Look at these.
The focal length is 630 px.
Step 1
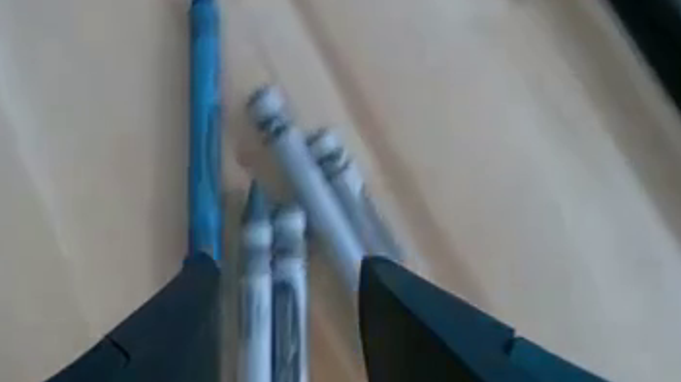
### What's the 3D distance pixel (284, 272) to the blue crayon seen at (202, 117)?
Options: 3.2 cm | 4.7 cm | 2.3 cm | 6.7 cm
4.7 cm

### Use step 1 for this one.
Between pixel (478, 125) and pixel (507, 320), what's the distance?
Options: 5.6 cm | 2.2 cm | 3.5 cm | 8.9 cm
5.6 cm

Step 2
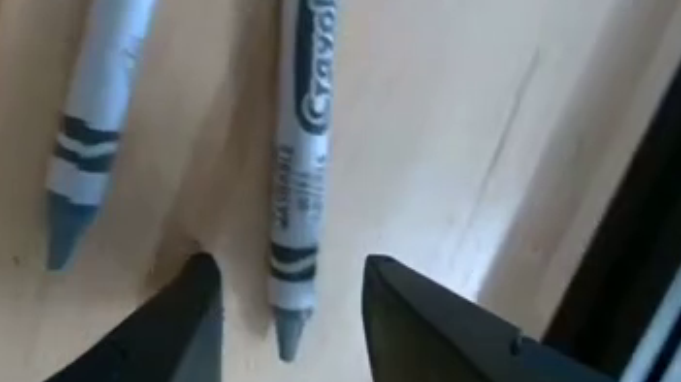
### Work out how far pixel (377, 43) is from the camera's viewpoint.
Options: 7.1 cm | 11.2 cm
11.2 cm

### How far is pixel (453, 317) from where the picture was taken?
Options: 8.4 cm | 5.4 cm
8.4 cm

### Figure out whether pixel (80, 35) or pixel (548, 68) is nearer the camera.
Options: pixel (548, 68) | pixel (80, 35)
pixel (80, 35)

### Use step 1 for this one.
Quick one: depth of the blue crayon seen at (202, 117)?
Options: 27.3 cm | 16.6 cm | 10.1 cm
16.6 cm

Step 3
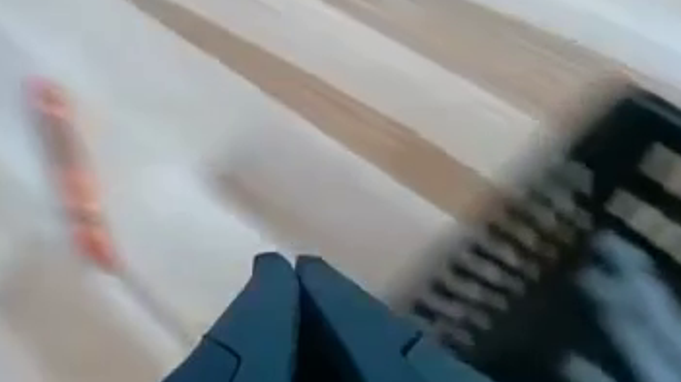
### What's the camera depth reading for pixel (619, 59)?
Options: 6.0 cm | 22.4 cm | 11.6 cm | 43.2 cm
22.4 cm

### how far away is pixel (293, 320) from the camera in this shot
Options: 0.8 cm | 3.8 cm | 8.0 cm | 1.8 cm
8.0 cm

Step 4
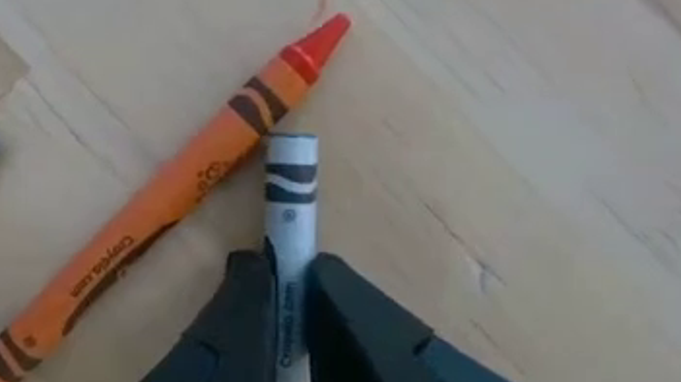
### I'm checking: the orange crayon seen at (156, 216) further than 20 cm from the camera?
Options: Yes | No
No

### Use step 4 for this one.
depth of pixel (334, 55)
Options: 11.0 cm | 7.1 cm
11.0 cm

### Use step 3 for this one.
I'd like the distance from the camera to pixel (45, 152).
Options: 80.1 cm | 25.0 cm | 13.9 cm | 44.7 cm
25.0 cm

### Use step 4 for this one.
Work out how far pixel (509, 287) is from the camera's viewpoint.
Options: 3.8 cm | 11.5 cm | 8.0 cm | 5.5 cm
11.5 cm

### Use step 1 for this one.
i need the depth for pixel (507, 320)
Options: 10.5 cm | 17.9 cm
17.9 cm

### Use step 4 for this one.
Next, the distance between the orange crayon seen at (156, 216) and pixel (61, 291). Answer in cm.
2.1 cm

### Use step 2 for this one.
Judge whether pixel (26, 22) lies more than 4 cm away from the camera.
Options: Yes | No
Yes

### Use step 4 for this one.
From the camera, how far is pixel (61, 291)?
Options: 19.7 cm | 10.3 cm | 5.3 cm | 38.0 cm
10.3 cm

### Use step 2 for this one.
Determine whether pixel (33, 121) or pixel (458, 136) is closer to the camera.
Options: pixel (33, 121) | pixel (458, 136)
pixel (33, 121)

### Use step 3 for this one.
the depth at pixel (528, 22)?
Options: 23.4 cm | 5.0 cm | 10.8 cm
23.4 cm

